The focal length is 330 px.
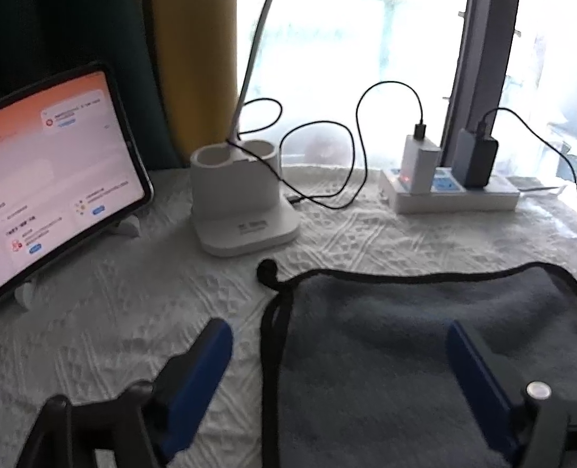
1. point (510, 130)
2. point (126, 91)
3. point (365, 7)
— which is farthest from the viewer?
point (510, 130)

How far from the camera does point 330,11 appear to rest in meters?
0.400

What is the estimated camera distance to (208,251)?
0.974 ft

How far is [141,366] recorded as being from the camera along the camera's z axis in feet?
0.662

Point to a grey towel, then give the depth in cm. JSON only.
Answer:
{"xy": [392, 364], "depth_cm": 19.6}

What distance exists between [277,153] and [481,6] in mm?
429

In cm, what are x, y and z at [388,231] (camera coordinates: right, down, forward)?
(10.3, -0.3, 32.8)

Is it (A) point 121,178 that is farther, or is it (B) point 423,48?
(B) point 423,48

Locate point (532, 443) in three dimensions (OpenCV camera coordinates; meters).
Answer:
(0.049, 0.044, 0.043)

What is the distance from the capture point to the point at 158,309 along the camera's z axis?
24.5 cm

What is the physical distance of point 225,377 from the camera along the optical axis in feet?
0.655

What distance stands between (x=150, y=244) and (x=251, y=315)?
0.139 m

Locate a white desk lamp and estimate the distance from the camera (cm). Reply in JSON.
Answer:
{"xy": [243, 205], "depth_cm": 32.3}

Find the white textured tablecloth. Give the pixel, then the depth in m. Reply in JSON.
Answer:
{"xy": [126, 348], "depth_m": 0.212}

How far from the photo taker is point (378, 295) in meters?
0.245

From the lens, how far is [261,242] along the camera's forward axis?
300mm

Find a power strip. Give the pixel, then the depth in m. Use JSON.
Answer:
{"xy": [450, 194], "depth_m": 0.348}

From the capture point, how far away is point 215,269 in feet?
0.926

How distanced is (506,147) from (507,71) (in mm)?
159

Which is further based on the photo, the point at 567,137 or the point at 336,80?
the point at 567,137

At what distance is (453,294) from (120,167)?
13.83 inches

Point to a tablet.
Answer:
(36, 183)
